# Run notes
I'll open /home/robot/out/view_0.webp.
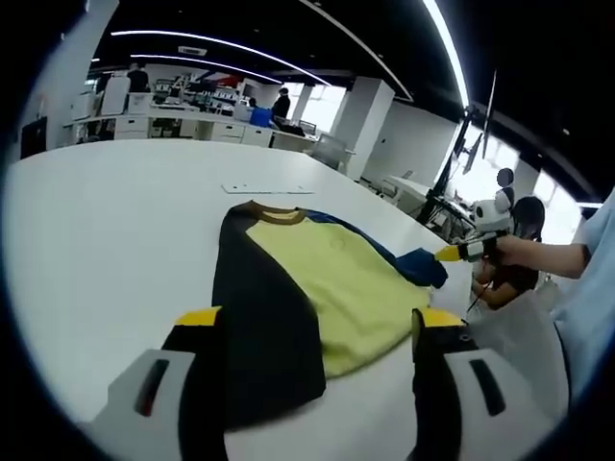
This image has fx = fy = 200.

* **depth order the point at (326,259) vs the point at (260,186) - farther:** point at (260,186)
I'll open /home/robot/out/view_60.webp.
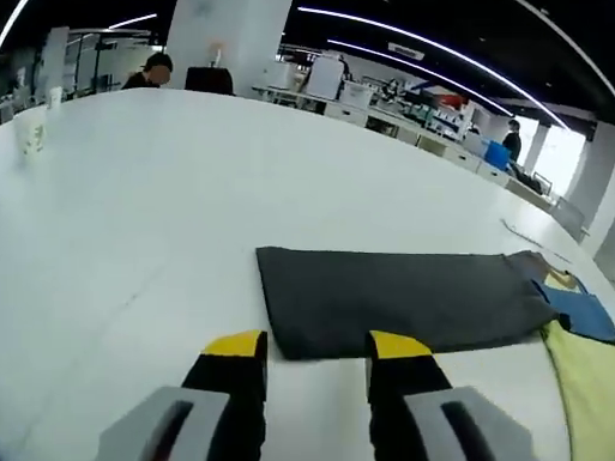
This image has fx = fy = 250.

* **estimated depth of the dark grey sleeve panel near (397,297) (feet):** 0.6
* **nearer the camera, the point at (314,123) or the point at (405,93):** point at (314,123)
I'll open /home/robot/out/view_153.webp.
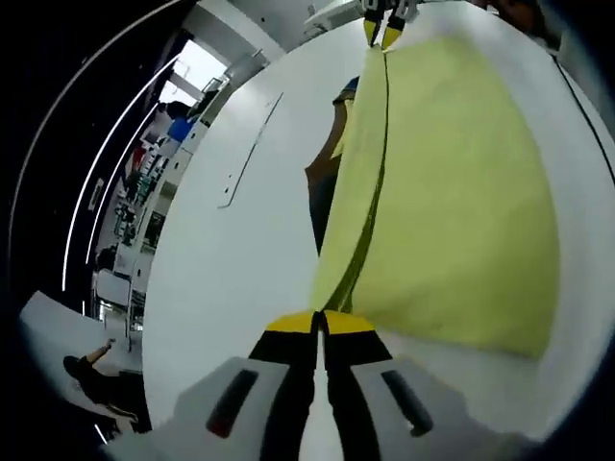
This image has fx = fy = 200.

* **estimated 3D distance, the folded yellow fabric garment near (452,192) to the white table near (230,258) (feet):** 0.8
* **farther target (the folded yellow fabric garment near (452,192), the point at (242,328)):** point at (242,328)
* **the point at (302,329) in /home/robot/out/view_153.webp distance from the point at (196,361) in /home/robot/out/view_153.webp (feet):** 0.9
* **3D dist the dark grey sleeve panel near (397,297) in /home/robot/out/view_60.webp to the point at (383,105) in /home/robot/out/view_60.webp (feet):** 18.4
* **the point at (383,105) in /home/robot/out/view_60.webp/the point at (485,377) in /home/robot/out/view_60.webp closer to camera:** point at (485,377) in /home/robot/out/view_60.webp
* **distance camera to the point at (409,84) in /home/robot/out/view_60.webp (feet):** 16.3
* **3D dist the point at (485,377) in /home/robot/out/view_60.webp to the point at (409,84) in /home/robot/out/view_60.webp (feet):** 21.1
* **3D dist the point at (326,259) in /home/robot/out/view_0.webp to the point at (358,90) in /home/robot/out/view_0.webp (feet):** 15.9
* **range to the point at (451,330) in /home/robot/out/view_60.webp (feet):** 0.5
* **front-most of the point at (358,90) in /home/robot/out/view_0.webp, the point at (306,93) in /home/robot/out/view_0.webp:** point at (358,90) in /home/robot/out/view_0.webp
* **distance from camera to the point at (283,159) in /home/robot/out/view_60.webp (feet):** 1.3
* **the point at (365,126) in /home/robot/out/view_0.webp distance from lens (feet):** 13.1
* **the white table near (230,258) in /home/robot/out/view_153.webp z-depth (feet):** 0.8
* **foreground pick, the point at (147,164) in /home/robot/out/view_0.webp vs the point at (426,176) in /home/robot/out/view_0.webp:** point at (147,164) in /home/robot/out/view_0.webp
